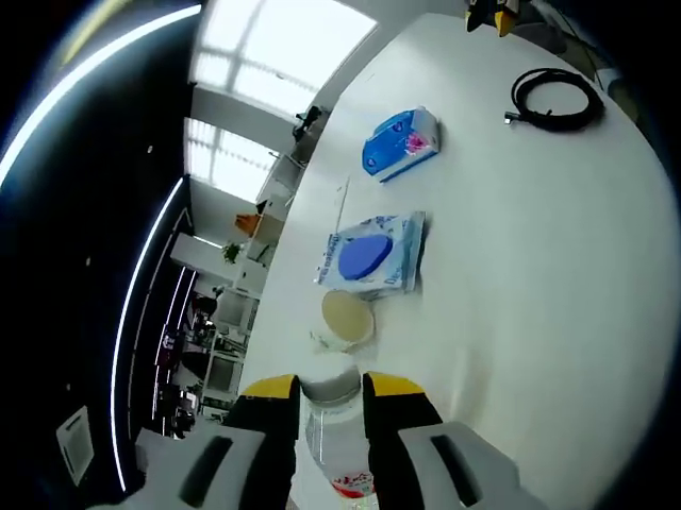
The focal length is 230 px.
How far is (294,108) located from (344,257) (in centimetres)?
278.3

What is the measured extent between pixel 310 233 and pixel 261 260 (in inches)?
105.51

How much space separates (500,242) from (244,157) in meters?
3.864

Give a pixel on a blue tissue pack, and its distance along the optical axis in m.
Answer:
[401,145], 0.302 m

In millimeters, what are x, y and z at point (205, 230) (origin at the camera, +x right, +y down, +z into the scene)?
(-3350, -1026, 5035)

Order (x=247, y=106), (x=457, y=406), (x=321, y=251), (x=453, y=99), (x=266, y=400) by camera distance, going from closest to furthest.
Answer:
1. (x=266, y=400)
2. (x=457, y=406)
3. (x=453, y=99)
4. (x=321, y=251)
5. (x=247, y=106)

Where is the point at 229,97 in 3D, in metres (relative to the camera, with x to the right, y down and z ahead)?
(-1.392, -2.252, 2.033)

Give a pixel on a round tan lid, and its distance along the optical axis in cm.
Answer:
[347,319], 26.8 cm

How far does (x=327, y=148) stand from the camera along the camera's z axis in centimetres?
98.5

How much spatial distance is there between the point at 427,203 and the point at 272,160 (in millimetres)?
3488

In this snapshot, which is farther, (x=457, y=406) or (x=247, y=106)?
(x=247, y=106)

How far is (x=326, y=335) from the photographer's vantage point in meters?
0.259

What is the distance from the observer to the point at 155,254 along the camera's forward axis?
3.606m

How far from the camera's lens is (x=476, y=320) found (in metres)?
0.168

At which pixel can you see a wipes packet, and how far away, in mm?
(372, 252), 317 mm

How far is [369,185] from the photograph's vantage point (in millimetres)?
441

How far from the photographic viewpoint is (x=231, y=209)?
4.447m

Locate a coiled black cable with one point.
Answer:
[555,98]

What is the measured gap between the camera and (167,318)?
4133 mm

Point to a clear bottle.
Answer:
[333,441]

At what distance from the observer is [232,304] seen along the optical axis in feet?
8.187

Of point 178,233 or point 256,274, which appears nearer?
point 256,274
